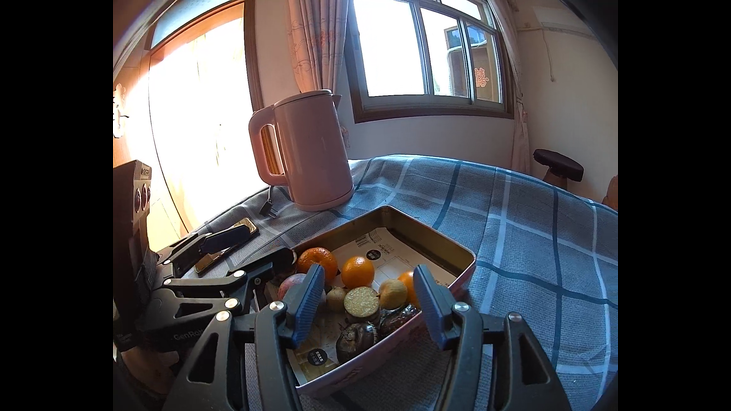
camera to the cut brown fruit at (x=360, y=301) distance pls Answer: roughly 0.162 metres
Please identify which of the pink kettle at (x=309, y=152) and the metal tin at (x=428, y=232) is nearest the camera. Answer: the metal tin
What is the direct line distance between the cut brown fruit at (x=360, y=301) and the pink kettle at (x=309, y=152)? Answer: roughly 0.277 metres
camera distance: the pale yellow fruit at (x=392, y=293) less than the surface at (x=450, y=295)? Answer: no
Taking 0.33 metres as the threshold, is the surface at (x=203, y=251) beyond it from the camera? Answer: no
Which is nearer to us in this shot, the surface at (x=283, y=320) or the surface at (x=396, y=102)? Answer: the surface at (x=283, y=320)
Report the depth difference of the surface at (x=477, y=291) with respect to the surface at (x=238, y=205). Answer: roughly -0.213 metres
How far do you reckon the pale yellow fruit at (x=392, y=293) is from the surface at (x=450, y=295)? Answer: roughly 0.077 metres
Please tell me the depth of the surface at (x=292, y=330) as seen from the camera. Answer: roughly 0.068 metres
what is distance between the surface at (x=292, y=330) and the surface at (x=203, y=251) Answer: roughly 0.140 metres
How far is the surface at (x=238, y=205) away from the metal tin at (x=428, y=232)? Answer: roughly 0.418 metres
